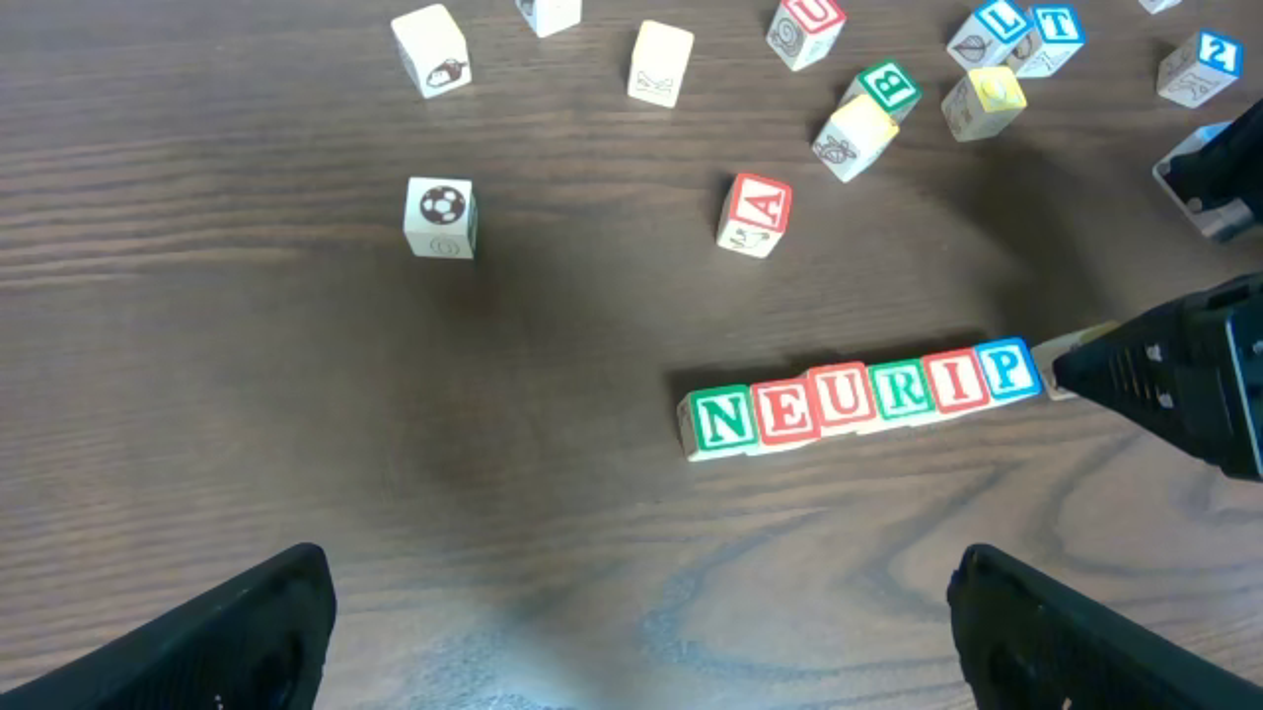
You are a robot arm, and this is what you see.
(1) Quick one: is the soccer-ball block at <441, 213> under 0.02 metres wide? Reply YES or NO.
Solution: NO
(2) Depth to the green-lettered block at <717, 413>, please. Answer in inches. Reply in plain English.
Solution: In this image, the depth of the green-lettered block at <717, 413> is roughly 11.7 inches.
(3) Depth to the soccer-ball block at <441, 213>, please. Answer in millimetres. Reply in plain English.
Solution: From where the picture was taken, the soccer-ball block at <441, 213> is about 308 millimetres away.
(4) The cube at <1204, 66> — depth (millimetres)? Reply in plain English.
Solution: In this image, the depth of the cube at <1204, 66> is roughly 402 millimetres.
